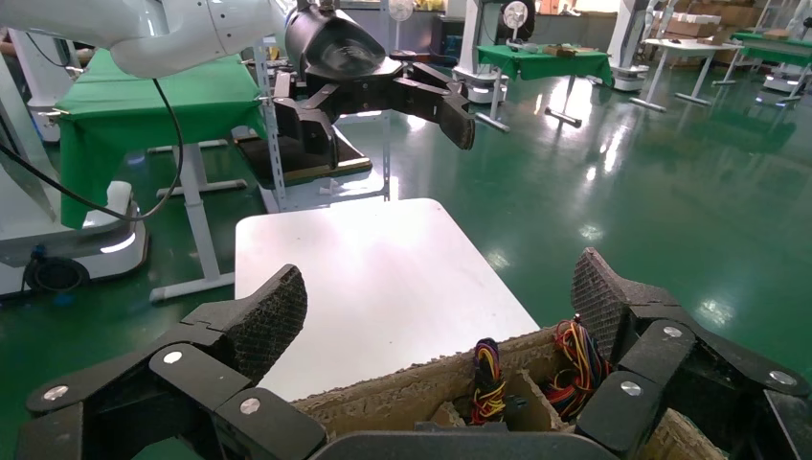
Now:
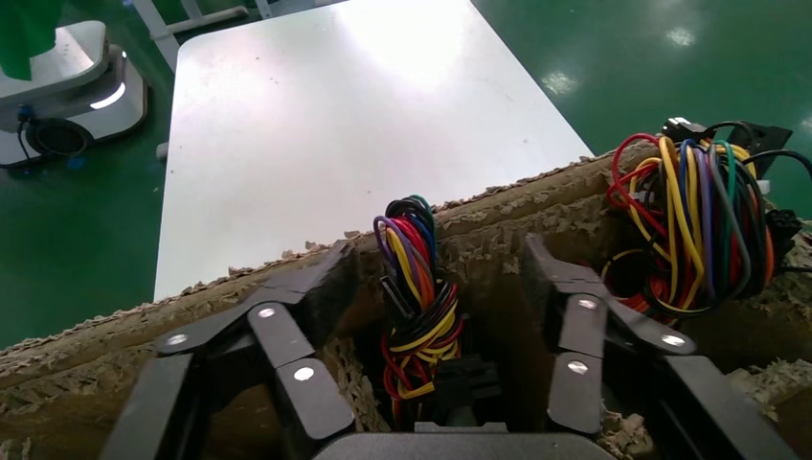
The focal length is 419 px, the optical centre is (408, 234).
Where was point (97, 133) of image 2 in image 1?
[94, 274]
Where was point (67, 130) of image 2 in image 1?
[68, 269]
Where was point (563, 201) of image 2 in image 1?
[538, 345]
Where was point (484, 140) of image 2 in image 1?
[466, 311]
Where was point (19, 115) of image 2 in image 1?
[33, 253]
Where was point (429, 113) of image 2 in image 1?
[427, 289]
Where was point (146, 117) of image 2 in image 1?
[144, 263]
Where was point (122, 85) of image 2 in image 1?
[133, 235]
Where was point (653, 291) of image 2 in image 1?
[574, 383]
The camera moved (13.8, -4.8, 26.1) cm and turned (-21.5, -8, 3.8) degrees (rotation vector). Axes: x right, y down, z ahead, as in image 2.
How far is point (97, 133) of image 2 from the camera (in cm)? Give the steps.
In image 1: (94, 274)
Lens distortion: small
Without the rotation = (94, 274) rotated by (21.5, 8, -3.8) degrees = (169, 135)
Shift in x = 169 - 97 = 72 px
Pixels from centre = 169 - 408 = -239 px
Depth = (focal length * move right - pixels from centre * move ahead) / shift = (419 * 13.8 - (-239) * 26.1) / 72 = (5782.2 - (-6237.9)) / 72 = 12020.1 / 72 = 166.9 cm
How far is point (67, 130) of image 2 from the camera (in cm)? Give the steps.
In image 1: (68, 269)
Lens distortion: small
Without the rotation = (68, 269) rotated by (21.5, 8, -3.8) degrees = (146, 132)
Shift in x = 146 - 67 = 79 px
Pixels from centre = 146 - 408 = -262 px
Depth = (focal length * move right - pixels from centre * move ahead) / shift = (419 * 13.8 - (-262) * 26.1) / 79 = (5782.2 - (-6838.2)) / 79 = 12620.4 / 79 = 159.8 cm
